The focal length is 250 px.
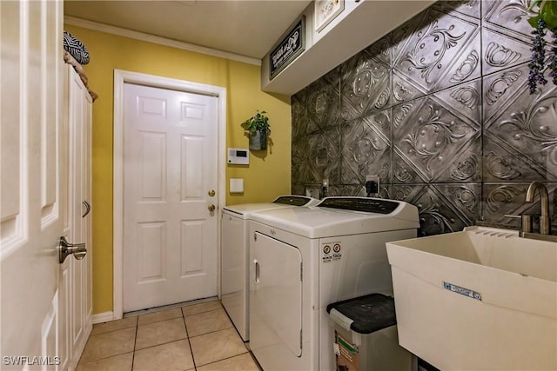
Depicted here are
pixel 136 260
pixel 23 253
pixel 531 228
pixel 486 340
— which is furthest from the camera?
pixel 136 260

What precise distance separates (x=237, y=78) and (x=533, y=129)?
7.73 feet

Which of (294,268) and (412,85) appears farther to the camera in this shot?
(412,85)

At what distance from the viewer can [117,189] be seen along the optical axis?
217 cm

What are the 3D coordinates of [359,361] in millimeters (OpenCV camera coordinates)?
(322, 700, 995)

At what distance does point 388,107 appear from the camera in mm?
1688

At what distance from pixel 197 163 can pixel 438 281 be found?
223 cm

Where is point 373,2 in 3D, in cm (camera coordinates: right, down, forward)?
(53, -101, 139)

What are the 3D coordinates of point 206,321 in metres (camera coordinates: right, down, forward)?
(-0.61, 1.16, 2.13)

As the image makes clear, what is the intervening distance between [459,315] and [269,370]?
3.91 feet

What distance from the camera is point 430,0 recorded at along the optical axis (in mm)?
1384

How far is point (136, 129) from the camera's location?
2.28m

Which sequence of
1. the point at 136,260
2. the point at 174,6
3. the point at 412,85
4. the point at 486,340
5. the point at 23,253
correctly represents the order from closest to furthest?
the point at 23,253
the point at 486,340
the point at 412,85
the point at 174,6
the point at 136,260

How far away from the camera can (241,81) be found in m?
2.65

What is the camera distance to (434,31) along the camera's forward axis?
1413 mm

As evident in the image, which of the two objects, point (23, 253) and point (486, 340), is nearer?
point (23, 253)

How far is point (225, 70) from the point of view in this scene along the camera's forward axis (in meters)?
2.58

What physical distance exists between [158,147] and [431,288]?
2344mm

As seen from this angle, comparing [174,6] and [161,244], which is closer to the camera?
[174,6]

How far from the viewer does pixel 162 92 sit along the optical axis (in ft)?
7.78

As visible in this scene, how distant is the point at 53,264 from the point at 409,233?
1.49m

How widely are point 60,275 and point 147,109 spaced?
1947mm

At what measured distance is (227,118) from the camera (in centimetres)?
259
